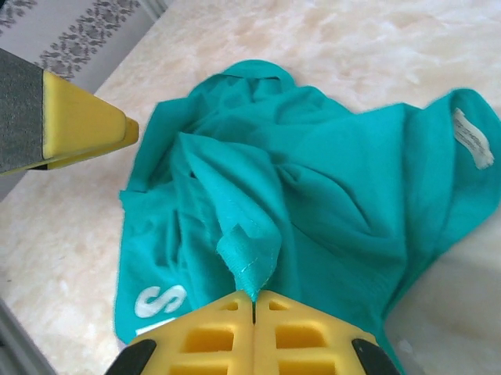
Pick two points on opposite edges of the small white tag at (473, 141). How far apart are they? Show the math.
Real span ≈ 3.7 cm
Edge pixels: (454, 115), (491, 165)
Apparent span = sqrt((491 - 454)^2 + (165 - 115)^2) = 62 px
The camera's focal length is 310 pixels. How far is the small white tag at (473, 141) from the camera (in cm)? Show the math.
Depth = focal length * real span / apparent span = 310 * 3.7 / 62 = 18.5 cm
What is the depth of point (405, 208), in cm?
17.6
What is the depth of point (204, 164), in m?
0.167
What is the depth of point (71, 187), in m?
0.466
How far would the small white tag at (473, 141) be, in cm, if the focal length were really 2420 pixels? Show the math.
Depth = focal length * real span / apparent span = 2420 * 3.7 / 62 = 144.4 cm
